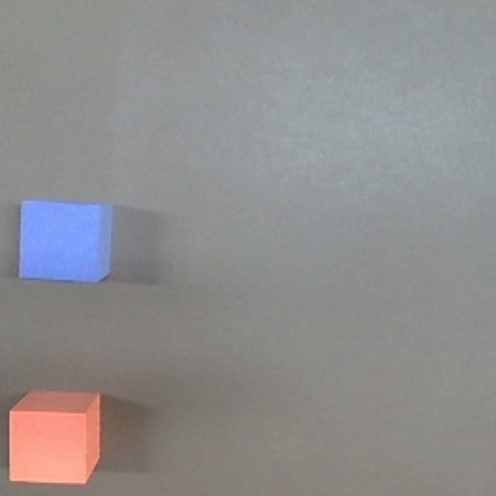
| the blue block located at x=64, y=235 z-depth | 0.559 metres |
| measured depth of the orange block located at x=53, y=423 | 0.584 metres |
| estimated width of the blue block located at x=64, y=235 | 0.067 metres |
